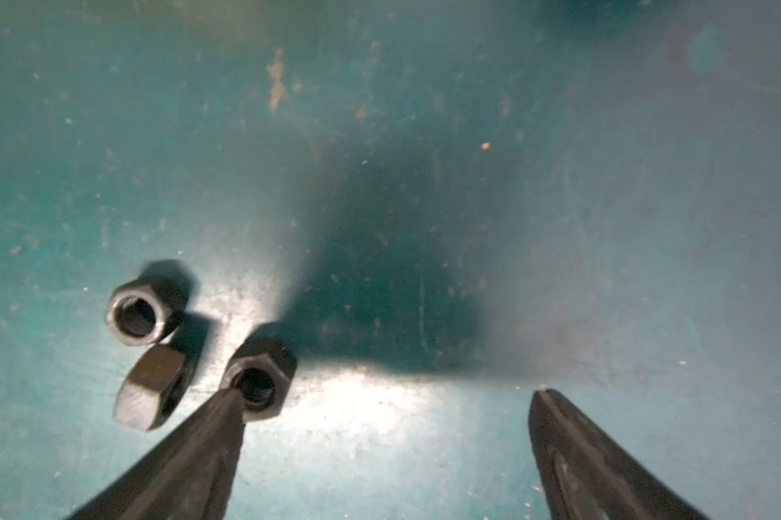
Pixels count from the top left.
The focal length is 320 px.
Input: Bucketing x into two bins where bin 0 is the left half, which does the black nut at (144, 314) fall in, column 1 or column 0?
Output: column 0
Input: If a pan meant to centre the black nut at (144, 314) went the wrong way, which edge of the view would the black nut at (144, 314) drift toward, right or left?
Output: left
Input: Camera's-eye view: which sideways move, left or right, would carry the gripper clear of the silver nut at (150, 394)?
Output: right
